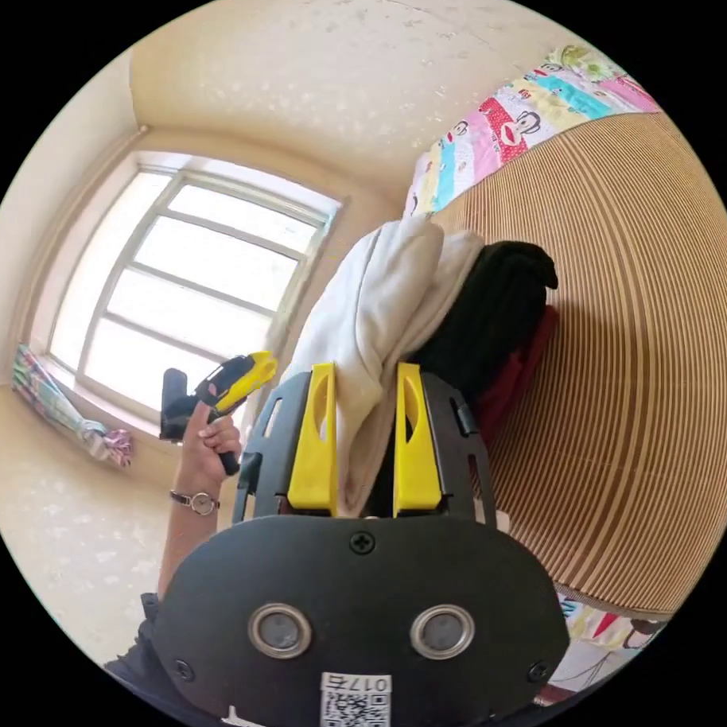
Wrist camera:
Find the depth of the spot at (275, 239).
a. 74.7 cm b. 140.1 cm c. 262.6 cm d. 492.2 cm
b
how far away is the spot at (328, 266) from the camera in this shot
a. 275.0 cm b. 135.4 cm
b
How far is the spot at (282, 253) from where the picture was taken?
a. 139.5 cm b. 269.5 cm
a
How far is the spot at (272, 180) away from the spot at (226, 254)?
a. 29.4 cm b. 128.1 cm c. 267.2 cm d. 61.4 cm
d
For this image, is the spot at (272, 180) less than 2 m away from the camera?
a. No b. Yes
b
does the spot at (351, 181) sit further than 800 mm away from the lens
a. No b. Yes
b
